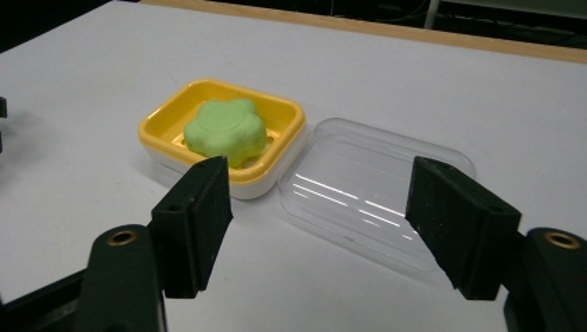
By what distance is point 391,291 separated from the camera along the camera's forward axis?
0.606 ft

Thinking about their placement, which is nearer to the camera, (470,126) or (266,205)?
(266,205)

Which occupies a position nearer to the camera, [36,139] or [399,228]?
[399,228]

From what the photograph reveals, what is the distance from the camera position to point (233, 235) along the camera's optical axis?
22.0 cm

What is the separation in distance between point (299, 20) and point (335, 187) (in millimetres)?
349

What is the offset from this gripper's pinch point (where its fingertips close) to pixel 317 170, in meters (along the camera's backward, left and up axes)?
(-0.139, -0.012, 0.002)

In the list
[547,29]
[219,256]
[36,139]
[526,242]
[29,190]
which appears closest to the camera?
[526,242]

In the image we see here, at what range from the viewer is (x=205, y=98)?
303mm

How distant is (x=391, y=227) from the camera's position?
0.212 metres

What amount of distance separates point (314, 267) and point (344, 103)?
6.91 inches

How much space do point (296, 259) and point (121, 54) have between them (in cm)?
40.5

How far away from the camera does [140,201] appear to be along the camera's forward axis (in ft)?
0.819

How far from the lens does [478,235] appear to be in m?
0.070

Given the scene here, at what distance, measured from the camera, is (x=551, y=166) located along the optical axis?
0.234 m

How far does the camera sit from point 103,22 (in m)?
0.514

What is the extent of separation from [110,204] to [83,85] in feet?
0.734

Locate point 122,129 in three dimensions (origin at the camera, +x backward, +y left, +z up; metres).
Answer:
(-0.315, 0.179, 0.038)

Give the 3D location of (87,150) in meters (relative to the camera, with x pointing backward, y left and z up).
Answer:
(-0.298, 0.205, 0.016)

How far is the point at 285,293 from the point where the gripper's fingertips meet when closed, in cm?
10.7

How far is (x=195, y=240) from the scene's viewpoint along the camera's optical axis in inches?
2.79

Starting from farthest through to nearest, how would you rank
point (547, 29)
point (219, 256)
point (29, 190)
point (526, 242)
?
point (547, 29) > point (29, 190) > point (219, 256) > point (526, 242)

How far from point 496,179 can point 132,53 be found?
468 millimetres

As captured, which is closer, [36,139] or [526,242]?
[526,242]

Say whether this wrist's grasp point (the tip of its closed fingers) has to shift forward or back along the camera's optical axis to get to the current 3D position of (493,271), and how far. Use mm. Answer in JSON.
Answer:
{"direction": "back", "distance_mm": 42}

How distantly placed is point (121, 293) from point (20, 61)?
1.881 feet

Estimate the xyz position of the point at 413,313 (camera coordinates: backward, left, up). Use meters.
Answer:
(-0.175, -0.070, -0.087)

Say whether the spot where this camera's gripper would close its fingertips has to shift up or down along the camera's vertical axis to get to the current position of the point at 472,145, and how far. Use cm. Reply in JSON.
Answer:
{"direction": "up", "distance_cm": 2.3}
